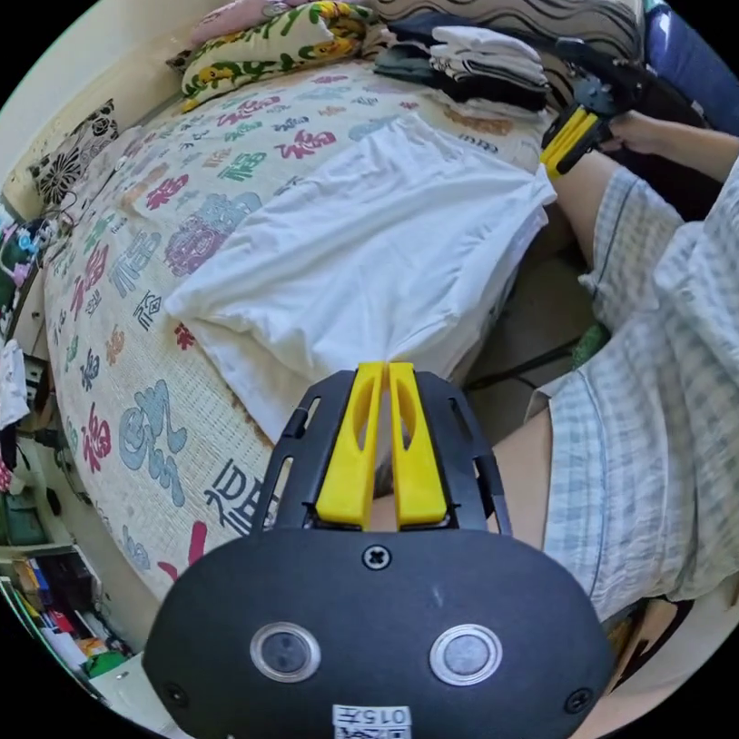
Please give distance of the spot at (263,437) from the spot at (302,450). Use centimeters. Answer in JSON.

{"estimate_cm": 22.2}

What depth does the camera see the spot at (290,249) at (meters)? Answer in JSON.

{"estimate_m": 0.324}

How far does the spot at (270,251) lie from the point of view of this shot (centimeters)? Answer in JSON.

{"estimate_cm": 32.7}

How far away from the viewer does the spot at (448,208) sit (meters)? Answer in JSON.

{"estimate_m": 0.318}

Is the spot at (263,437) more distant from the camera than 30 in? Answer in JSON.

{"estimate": false}

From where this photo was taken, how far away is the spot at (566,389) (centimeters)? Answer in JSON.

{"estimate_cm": 21.8}

